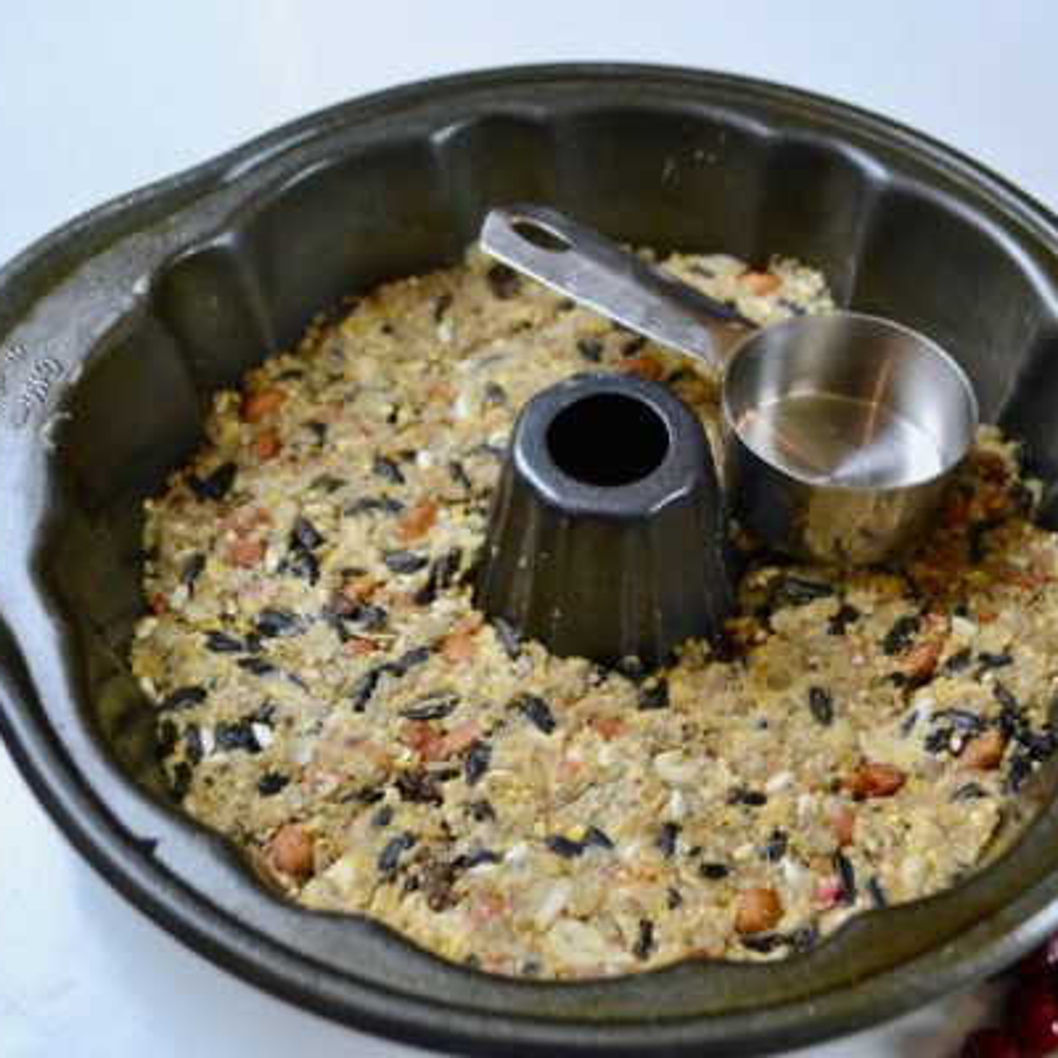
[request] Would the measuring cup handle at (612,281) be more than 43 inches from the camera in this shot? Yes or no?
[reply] no
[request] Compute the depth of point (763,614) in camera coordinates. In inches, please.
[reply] 19.1
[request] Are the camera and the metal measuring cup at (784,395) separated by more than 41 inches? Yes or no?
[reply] no
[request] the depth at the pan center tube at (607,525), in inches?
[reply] 17.8
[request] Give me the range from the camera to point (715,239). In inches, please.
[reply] 21.4
